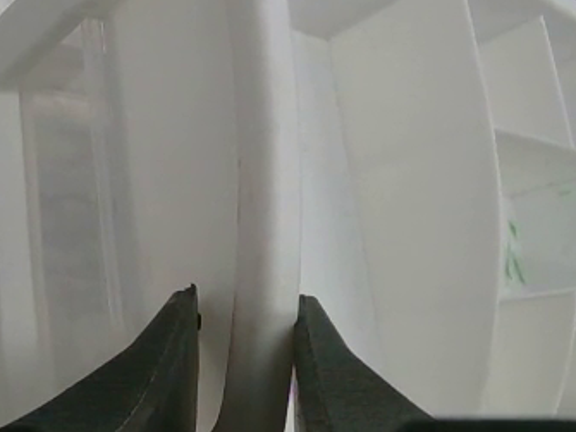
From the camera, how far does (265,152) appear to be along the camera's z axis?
4.97 inches

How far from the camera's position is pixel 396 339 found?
0.236 meters

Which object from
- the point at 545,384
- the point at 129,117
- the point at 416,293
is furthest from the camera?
the point at 545,384

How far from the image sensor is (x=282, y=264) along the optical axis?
0.126 metres

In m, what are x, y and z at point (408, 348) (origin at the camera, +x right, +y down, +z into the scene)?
(0.042, 0.046, 0.233)

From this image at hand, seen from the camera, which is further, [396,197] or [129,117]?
[396,197]

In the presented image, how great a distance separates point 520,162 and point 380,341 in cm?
9.4

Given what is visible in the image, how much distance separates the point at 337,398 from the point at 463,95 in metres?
0.159

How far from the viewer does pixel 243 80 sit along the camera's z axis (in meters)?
0.130

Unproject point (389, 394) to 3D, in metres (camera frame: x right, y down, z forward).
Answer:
(0.013, 0.024, 0.089)

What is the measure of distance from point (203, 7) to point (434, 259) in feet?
0.397

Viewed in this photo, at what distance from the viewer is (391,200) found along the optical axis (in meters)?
0.241

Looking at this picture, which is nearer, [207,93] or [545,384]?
[207,93]

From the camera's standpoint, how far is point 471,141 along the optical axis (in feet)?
0.722

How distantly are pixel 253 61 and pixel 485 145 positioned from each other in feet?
0.367

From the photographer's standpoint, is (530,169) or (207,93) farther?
(530,169)

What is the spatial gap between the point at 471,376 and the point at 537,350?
0.058 m

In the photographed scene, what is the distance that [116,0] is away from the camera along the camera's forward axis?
17.2cm

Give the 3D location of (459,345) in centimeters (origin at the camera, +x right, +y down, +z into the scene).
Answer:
(5.6, 4.2, 22.1)

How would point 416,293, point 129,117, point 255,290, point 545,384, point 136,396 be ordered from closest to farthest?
point 136,396, point 255,290, point 129,117, point 416,293, point 545,384

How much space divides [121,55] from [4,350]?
3.54 inches

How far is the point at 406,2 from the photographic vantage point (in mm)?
238

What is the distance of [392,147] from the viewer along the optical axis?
242 mm
